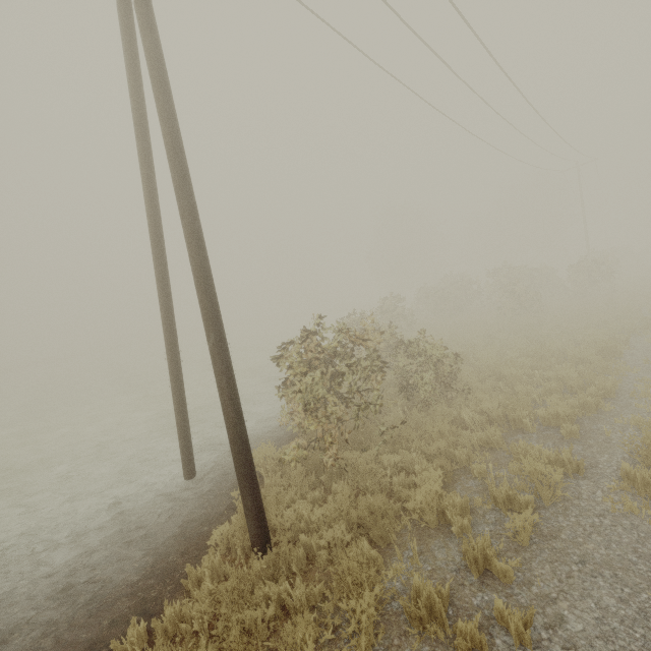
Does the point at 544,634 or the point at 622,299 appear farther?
the point at 622,299

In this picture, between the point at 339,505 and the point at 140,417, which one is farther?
the point at 140,417

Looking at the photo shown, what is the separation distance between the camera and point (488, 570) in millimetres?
3902

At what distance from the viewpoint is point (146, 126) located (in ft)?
18.2

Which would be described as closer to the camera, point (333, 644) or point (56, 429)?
point (333, 644)

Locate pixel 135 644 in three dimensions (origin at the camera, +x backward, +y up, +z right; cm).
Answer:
(-368, -360, -214)

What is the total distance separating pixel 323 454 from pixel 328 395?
127cm

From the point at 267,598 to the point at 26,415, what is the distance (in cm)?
2268

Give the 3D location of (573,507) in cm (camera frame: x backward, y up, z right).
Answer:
(-465, -260, 354)

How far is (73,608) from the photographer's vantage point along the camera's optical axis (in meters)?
4.63

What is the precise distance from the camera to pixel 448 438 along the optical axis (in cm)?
723

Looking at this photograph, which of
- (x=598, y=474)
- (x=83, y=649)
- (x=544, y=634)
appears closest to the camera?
(x=544, y=634)

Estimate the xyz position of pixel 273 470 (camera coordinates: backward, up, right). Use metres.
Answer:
(-7.02, -3.13, -1.13)

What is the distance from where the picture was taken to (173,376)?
6863 mm

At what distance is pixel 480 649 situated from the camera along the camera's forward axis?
122 inches

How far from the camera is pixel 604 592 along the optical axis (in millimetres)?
3428

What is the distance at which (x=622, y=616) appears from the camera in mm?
3176

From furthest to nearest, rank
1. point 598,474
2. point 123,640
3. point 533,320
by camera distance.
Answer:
point 533,320, point 598,474, point 123,640

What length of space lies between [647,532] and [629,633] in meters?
1.58

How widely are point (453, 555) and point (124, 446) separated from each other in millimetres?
11012

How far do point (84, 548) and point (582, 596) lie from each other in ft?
25.0
